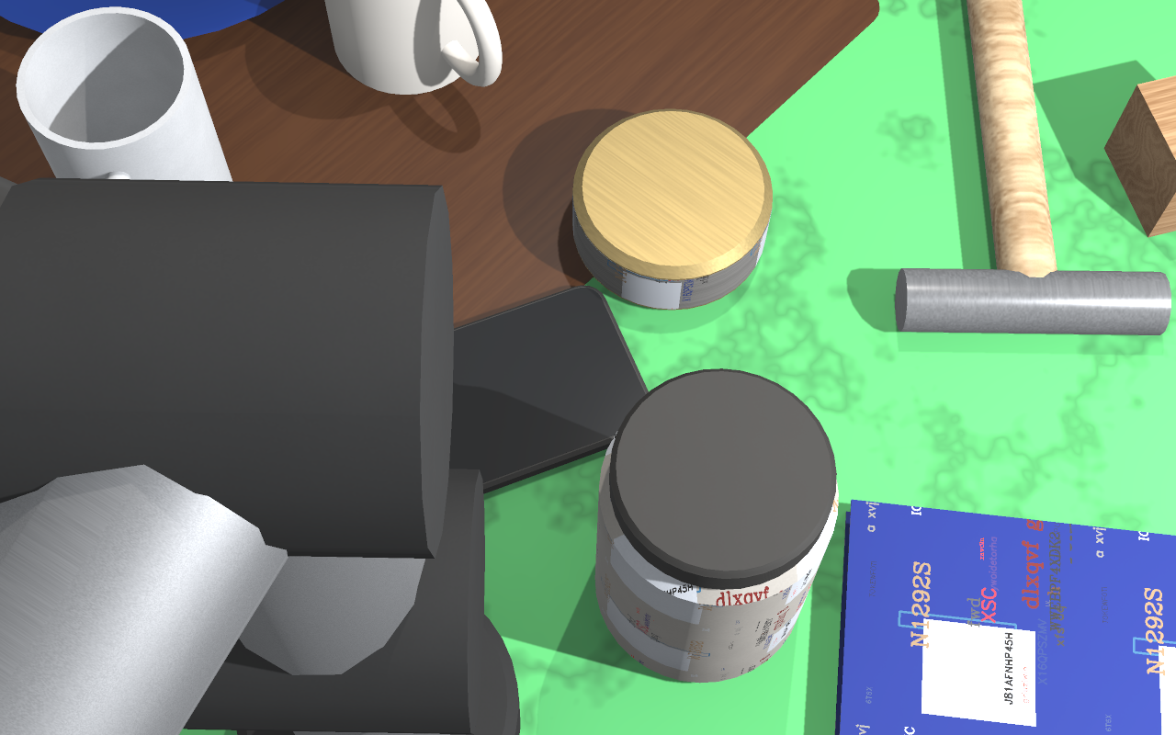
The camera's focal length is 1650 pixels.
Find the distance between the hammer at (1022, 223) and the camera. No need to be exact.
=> 0.70 meters
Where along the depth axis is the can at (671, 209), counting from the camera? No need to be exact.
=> 0.69 meters
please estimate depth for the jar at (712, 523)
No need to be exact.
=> 0.54 meters
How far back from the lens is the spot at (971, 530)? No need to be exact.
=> 0.65 meters
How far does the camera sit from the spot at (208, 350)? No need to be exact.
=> 0.31 meters
